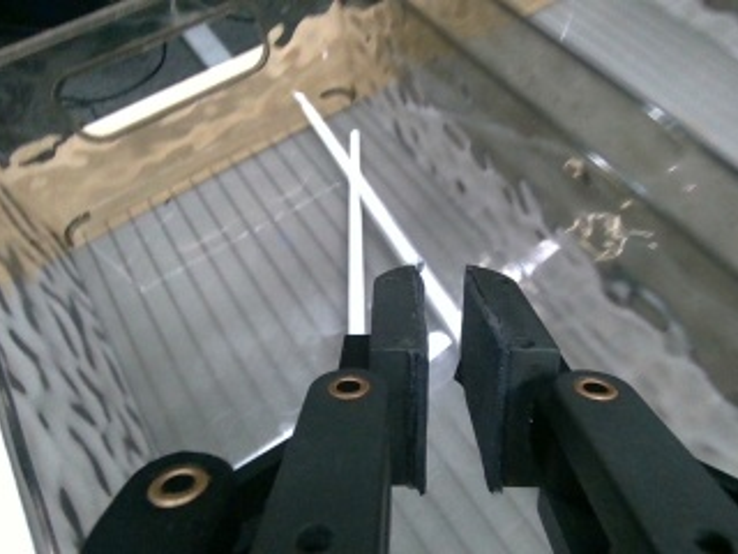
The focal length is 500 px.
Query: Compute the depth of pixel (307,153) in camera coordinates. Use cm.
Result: Depth: 24.1 cm.
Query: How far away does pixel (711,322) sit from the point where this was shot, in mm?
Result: It's roughly 159 mm from the lens.
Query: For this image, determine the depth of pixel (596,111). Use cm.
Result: The depth is 15.4 cm.
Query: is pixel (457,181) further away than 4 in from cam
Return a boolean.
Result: true
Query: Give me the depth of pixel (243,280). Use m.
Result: Looks like 0.213 m.
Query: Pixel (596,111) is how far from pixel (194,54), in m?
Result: 0.162 m
